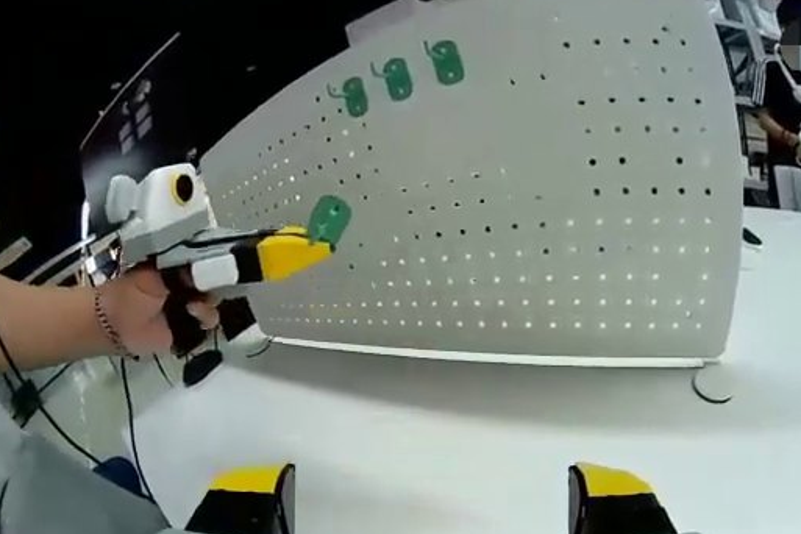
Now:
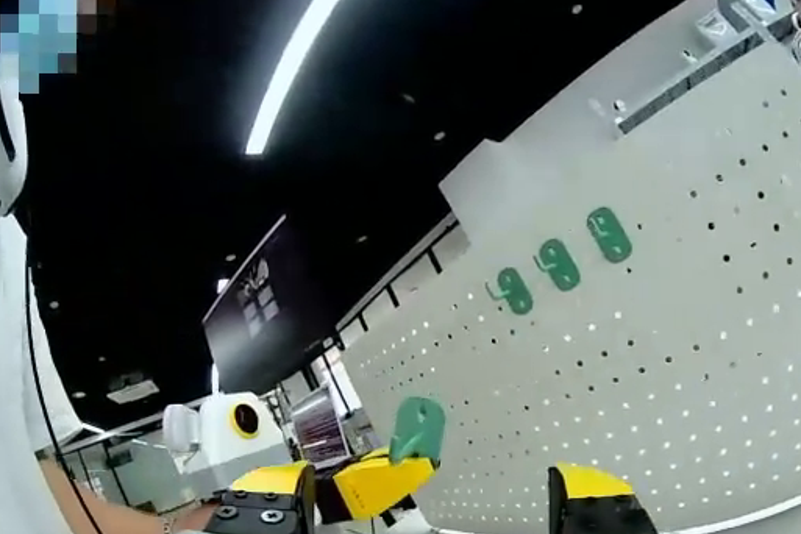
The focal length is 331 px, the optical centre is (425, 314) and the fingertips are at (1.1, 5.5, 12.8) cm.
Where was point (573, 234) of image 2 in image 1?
[416, 56]
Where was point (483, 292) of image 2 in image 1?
[326, 92]
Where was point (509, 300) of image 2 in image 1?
[348, 102]
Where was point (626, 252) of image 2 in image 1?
[458, 78]
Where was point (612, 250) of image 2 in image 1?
[446, 74]
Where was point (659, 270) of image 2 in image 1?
[499, 108]
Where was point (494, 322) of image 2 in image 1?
[332, 122]
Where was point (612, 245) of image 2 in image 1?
[447, 70]
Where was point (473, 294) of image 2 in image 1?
[320, 96]
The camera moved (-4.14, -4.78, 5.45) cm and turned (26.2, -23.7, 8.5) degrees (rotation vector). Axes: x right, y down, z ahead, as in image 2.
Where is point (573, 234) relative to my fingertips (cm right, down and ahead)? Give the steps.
Same point in image 1: (416, 56)
Lens distortion: too large to triangulate
Depth ≈ 24.6 cm
Right of the camera ≈ 12.1 cm
Down from the camera ≈ -6.5 cm
From the fingertips = (right, down, depth) − fingertips = (12.1, -6.5, 24.6) − (1.1, 5.5, 12.8) = (11.0, -12.0, 11.8) cm
Between the fingers? no
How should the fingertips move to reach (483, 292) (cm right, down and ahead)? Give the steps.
Same point in image 1: (326, 92)
Lens distortion: too large to triangulate
Depth ≈ 32.5 cm
Right of the camera = (x − centre x) × depth / focal length = (483 − 425) × 32.5 / 331 = 5.7 cm
Down from the camera = (y − centre y) × depth / focal length = (292 − 314) × 32.5 / 331 = -2.2 cm
From the fingertips = (right, down, depth) − fingertips = (5.7, -2.2, 32.5) − (1.1, 5.5, 12.8) = (4.6, -7.7, 19.7) cm
Between the fingers? no
